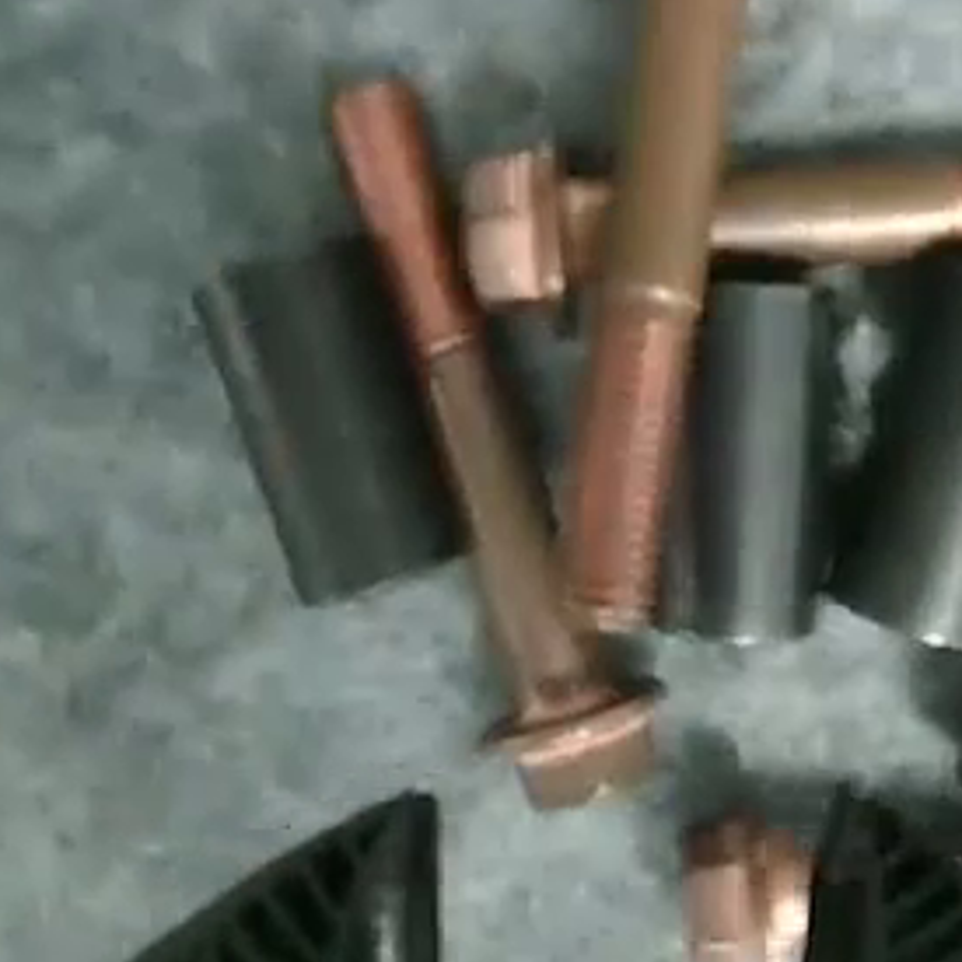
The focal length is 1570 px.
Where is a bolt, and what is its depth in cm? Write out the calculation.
Pixel: (578, 725)
Opposite edges: (331, 109), (601, 792)
Size in the image = √((601 - 331)² + (792 - 109)²) = 734 px
True size ≈ 7.3 cm
Distance from the camera = focal length × true size / size in the image = 1570 × 7.3 / 734 = 15.6 cm
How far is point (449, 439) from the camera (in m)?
0.158
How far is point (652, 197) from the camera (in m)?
0.139
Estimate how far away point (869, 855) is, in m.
0.116
